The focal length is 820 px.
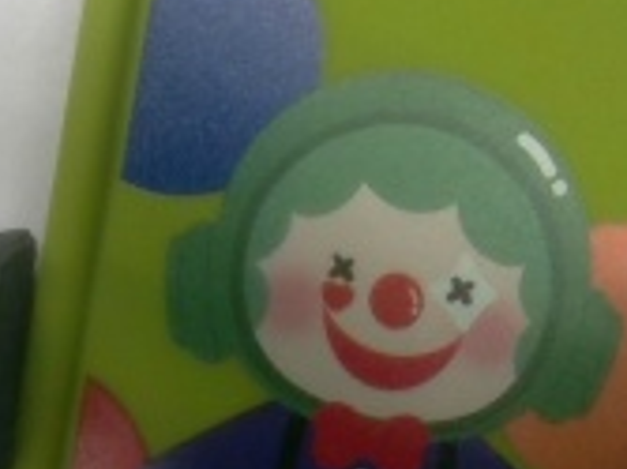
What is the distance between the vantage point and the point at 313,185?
0.08m

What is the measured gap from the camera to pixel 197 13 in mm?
80

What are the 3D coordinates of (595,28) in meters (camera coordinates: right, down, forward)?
(0.027, -0.020, 0.079)

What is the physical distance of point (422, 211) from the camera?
0.08 metres

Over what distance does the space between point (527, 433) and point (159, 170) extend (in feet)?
0.15

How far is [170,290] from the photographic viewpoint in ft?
0.27

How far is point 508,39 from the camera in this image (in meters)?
0.08

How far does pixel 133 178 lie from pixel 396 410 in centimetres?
3.5

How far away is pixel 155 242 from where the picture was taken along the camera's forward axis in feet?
0.27

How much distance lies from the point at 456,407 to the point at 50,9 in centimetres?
6.6

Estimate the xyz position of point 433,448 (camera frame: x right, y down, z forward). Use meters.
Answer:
(0.012, 0.021, 0.081)

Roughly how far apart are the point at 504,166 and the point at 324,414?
0.098ft

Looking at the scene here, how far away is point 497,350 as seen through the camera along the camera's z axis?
81 millimetres

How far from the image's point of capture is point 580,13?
7.9 cm

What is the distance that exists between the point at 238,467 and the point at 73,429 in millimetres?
18

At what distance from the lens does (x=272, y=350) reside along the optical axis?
0.265 ft

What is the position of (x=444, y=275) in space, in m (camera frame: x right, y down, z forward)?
(0.013, 0.004, 0.080)
